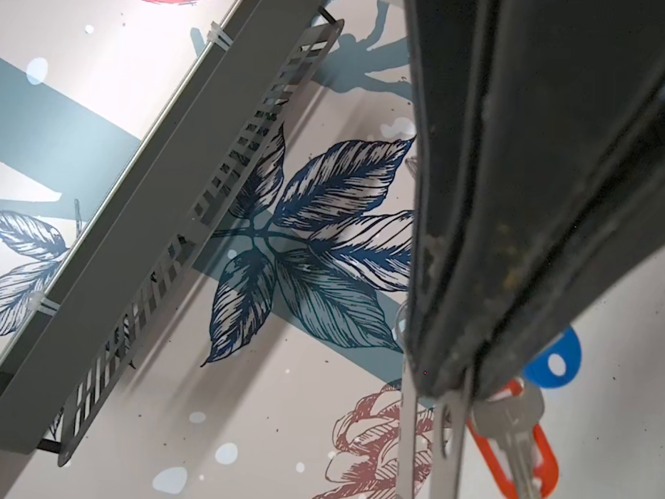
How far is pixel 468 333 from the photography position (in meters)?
0.063

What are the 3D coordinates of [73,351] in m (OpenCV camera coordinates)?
(-0.180, 0.069, 0.392)

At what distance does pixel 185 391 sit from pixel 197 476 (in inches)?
3.59

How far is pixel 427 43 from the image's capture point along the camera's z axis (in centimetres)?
7.2

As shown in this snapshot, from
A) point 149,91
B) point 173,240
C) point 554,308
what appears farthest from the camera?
point 149,91

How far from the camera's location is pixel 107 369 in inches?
15.82

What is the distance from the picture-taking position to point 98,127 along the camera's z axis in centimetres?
54.7

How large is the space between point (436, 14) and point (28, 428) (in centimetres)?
42.5

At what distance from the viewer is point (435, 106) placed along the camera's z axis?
7.2cm

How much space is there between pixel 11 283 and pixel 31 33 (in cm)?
22.8

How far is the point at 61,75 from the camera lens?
1.776 feet

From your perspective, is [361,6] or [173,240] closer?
[173,240]

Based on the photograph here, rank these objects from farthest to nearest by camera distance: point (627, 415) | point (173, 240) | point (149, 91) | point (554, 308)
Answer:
point (149, 91)
point (173, 240)
point (627, 415)
point (554, 308)

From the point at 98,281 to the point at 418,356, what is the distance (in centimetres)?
35.6

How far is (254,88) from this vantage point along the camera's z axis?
390 millimetres

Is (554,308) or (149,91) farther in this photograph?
(149,91)

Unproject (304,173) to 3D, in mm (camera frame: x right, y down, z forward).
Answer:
(-25, -80, 562)

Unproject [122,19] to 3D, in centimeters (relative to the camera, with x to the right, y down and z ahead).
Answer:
(-20.1, -21.4, 54.0)

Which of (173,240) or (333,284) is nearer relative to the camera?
(173,240)

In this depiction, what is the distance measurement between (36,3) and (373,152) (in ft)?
1.137

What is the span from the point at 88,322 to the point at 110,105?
0.804 feet

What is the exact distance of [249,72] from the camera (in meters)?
0.385

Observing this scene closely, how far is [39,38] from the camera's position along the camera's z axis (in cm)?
53.9
